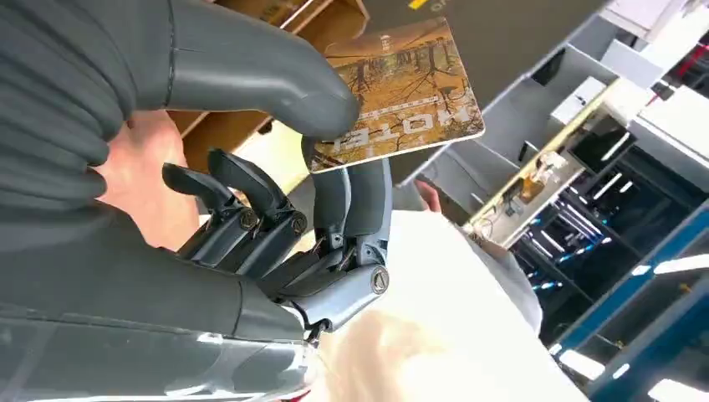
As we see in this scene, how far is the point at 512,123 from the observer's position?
2.628 meters

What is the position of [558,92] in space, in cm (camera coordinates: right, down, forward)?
(142.7, -78.2, 252.4)

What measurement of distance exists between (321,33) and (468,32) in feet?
0.410

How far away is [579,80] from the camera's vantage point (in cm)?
248.1

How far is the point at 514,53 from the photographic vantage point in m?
0.277

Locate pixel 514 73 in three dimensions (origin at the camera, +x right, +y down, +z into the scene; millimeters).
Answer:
(119, -98, 269)

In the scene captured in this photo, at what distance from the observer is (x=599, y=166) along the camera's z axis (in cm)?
270.3

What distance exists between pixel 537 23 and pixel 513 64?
0.044 metres

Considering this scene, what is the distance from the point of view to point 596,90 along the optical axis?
95.11 inches

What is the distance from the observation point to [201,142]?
11.36 inches

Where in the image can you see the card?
[402, 96]

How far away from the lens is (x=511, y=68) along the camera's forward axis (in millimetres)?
272

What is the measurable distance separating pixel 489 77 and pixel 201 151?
0.760 feet

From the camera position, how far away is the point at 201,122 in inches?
11.57
